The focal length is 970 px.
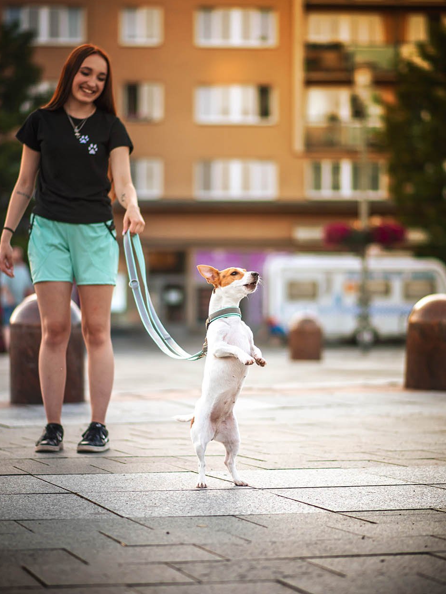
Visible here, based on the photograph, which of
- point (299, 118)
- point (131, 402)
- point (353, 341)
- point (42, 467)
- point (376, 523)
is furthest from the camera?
point (299, 118)

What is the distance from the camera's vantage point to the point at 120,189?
19.6 feet

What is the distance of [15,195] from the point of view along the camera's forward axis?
6.03 meters

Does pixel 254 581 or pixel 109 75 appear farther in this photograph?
pixel 109 75

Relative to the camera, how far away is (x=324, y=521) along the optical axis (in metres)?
3.89

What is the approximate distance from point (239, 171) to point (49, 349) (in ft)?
111

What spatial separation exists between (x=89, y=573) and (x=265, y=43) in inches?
1508

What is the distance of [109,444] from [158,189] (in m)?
33.5

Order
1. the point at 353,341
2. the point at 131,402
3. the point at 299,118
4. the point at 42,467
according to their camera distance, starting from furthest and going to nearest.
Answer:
1. the point at 299,118
2. the point at 353,341
3. the point at 131,402
4. the point at 42,467

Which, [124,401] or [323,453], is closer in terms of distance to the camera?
[323,453]

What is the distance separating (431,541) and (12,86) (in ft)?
92.0

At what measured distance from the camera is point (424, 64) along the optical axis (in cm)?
3838

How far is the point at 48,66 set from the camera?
128 feet

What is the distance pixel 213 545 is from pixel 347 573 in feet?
1.83

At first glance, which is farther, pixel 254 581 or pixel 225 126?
pixel 225 126

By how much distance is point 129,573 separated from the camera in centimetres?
310

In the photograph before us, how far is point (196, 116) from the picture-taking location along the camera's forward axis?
130ft

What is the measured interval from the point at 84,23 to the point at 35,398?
3286 cm

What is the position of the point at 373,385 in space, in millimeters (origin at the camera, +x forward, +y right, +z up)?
(11446, 1765, -1044)

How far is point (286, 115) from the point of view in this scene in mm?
39669

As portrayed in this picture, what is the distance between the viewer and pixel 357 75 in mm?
26911

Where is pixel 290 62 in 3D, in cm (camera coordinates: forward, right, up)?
(3979, 274, 955)

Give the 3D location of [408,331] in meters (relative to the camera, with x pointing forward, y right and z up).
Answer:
(10.53, 2.01, -0.38)
